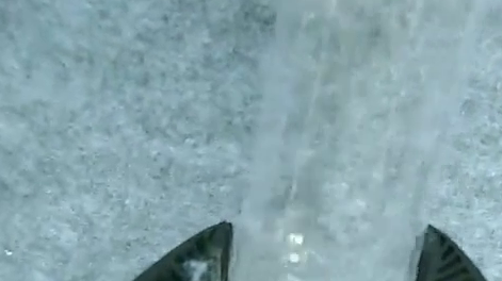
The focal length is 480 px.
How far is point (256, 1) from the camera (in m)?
0.132
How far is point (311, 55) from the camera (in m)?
0.137
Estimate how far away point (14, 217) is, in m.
0.154
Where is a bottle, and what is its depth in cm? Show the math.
Location: (363, 70)
Edge pixels: (261, 105), (442, 150)
Apparent size = sqrt((442 - 261)^2 + (150 - 105)^2) = 187 px
True size: about 5.7 cm
Distance = focal length * true size / apparent size = 480 * 5.7 / 187 = 14.6 cm
